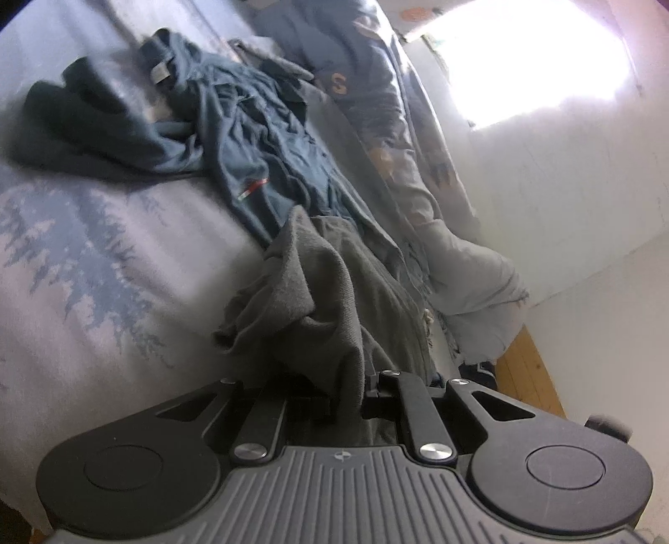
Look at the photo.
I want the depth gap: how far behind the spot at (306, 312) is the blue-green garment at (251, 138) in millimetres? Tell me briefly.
Around 166 mm, I think.
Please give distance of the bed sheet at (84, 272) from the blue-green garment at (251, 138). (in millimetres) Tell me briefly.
My estimate is 213 mm.
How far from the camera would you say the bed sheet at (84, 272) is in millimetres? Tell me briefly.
It's 108 mm away.
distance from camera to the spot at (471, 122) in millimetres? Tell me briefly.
Around 1200 mm.
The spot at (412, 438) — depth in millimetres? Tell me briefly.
I'd estimate 65 mm.
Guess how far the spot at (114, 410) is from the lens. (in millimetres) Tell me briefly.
The depth is 98 mm.
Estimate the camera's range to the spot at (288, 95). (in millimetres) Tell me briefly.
Looks like 450 mm.
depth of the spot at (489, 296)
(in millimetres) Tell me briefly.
Close to 1011 mm.
